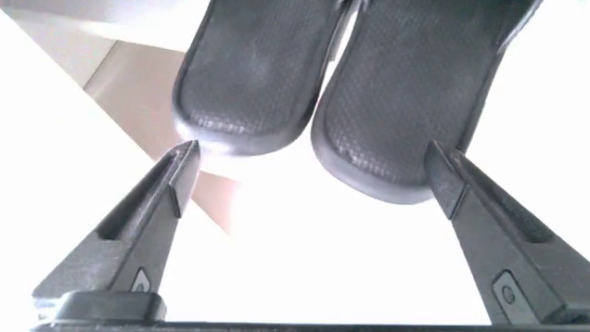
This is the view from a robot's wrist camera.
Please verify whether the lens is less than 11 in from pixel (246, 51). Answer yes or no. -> yes
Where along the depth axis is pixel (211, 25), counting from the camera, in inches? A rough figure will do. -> The depth is 7 in.
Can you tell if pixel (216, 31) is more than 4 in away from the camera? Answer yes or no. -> yes
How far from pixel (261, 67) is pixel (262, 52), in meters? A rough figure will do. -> Just about 0.01 m.
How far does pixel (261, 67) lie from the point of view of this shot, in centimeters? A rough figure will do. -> It's roughly 17 cm from the lens.
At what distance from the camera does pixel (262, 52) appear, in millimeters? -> Estimated at 173 mm.
